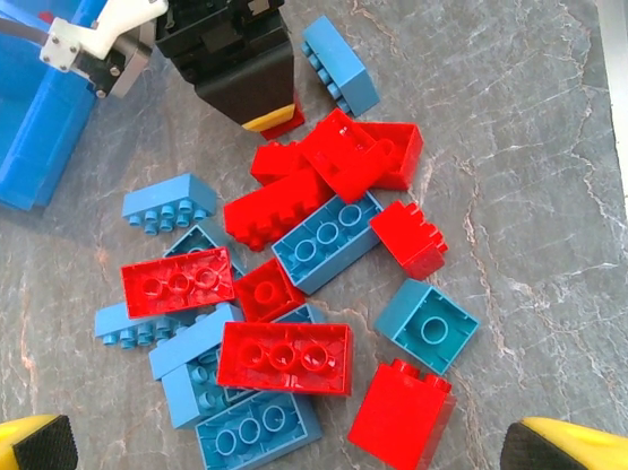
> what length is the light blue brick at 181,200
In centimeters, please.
about 6.6 cm
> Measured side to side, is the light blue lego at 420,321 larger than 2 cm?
yes
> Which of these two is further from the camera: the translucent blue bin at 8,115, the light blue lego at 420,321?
the translucent blue bin
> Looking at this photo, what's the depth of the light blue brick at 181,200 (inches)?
about 12.1 in
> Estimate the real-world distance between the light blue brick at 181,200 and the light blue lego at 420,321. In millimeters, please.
about 181 mm
